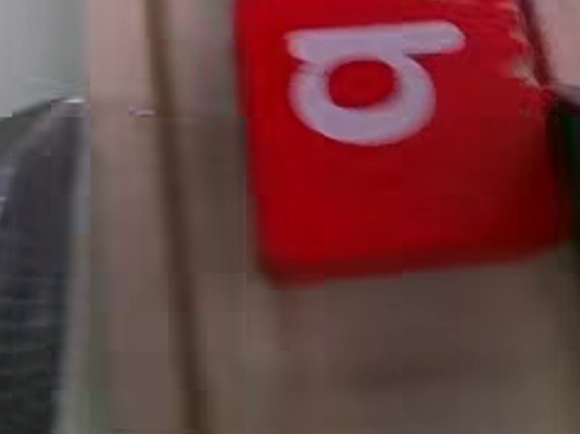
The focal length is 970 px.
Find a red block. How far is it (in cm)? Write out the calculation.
Pixel: (396, 101)
Edges: (249, 137), (550, 103)
Size in the image = √((550 - 249)² + (137 - 103)²) = 303 px
Actual size ≈ 3.1 cm
Depth = focal length · actual size / size in the image = 970 · 3.1 / 303 = 9.9 cm
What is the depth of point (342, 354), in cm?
9.7
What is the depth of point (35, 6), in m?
0.122
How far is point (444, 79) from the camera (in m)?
0.099
